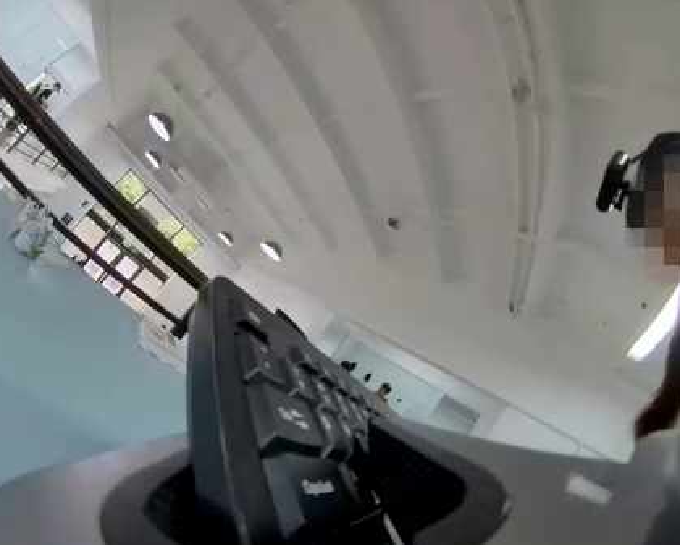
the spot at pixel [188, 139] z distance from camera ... 14.2 ft.
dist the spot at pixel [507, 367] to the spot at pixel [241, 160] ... 18.4 ft.
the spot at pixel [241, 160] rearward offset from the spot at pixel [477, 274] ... 3.6 ft.
